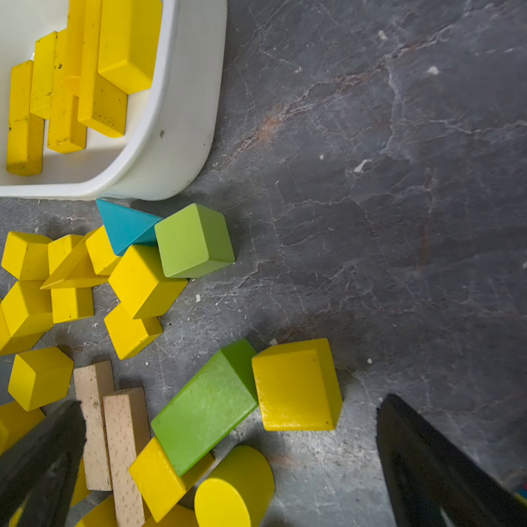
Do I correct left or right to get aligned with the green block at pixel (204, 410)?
left

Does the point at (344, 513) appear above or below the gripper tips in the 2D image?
below

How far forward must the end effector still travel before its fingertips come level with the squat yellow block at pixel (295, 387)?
2.5 cm

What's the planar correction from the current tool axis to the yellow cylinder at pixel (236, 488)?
right by 0.4 cm and down by 6.1 cm

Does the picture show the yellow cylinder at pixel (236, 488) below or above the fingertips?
below

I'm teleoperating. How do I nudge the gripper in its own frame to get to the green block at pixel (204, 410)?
left by 1.1 cm, down by 4.0 cm and forward by 3.5 cm

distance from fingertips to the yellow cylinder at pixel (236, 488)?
6.2 cm

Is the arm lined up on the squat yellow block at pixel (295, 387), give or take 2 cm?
no

